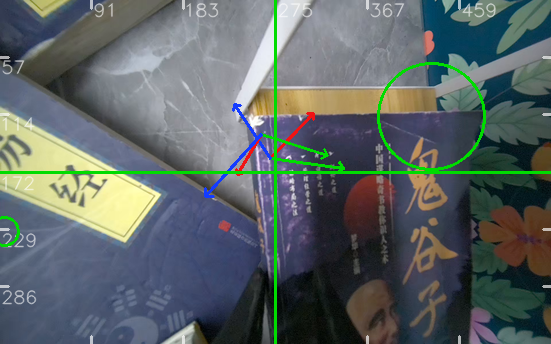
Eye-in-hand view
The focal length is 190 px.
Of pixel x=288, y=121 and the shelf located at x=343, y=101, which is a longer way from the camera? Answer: I'd go with the shelf located at x=343, y=101.
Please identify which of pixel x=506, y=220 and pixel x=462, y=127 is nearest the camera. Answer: Going with pixel x=462, y=127.
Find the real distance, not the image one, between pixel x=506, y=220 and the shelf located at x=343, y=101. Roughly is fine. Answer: Estimated: 26 centimeters.
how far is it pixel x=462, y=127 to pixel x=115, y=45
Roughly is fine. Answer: 23 centimeters or so.
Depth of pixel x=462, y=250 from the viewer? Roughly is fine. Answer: Estimated at 14 centimeters.
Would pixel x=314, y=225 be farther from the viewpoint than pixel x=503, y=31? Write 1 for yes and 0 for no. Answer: 0
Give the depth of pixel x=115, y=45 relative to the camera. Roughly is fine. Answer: Maybe 12 centimeters.
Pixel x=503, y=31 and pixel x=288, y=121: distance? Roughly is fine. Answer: Estimated: 30 centimeters.
